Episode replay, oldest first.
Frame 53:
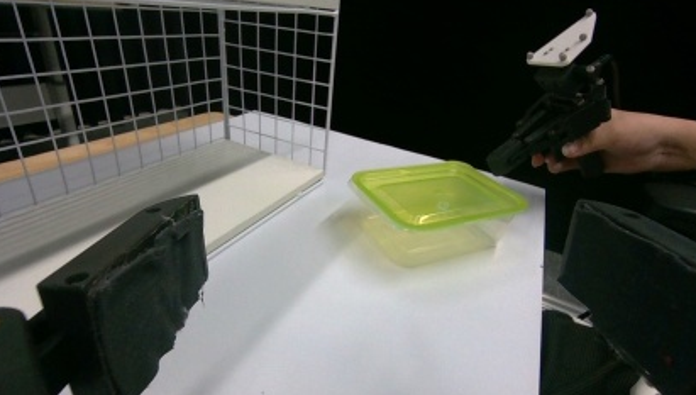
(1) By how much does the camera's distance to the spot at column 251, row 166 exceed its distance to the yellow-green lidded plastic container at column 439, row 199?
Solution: ~2.6 inches.
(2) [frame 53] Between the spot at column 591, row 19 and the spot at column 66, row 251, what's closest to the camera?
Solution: The spot at column 66, row 251.
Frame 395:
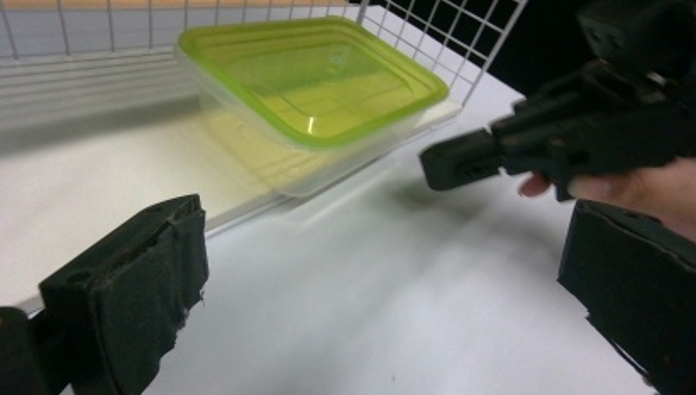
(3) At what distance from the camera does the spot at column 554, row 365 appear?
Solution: ~7.8 inches.
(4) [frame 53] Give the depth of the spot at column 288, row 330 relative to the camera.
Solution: ~9.8 inches.
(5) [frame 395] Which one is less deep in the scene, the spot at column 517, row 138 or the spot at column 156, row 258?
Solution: The spot at column 156, row 258.
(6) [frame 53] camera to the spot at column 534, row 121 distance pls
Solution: ~16.0 inches.
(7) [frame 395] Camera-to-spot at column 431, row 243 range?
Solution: ~9.3 inches.
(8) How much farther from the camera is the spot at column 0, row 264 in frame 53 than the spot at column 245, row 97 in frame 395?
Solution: 3.0 inches.
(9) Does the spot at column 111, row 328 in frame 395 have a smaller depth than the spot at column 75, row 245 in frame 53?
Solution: Yes.
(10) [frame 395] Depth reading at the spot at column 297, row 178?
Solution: ~8.6 inches.
